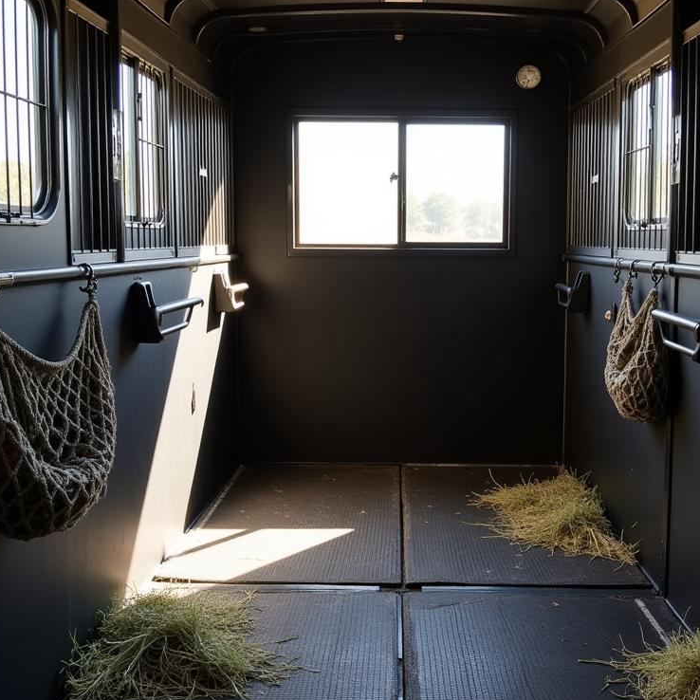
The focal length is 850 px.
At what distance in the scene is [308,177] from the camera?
496cm

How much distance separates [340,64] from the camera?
4.81 m

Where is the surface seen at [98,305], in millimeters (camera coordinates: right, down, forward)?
(-781, -139, 2687)

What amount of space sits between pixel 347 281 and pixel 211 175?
1.00 m

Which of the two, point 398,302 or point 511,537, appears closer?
point 511,537

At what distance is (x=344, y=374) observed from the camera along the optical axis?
5015 mm

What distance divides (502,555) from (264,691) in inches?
53.4

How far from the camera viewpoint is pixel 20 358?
2101mm

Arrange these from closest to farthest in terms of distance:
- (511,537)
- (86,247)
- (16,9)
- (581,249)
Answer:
(16,9) < (86,247) < (511,537) < (581,249)

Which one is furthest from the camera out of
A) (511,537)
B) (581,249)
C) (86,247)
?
(581,249)

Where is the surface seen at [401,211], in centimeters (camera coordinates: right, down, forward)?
(30, -81, 492)

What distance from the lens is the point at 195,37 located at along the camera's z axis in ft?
13.8

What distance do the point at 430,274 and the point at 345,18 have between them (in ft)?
4.88

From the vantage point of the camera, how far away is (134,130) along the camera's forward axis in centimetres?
342

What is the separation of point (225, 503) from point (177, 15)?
2375 millimetres

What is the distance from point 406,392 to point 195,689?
105 inches

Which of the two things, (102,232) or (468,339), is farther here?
(468,339)

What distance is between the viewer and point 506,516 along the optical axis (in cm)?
407

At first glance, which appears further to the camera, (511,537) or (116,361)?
(511,537)

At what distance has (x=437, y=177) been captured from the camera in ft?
16.1

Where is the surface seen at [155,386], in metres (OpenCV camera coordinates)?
(-0.77, 0.14, 3.43)

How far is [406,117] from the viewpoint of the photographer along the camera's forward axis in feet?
15.9

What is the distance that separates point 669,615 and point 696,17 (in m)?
2.11
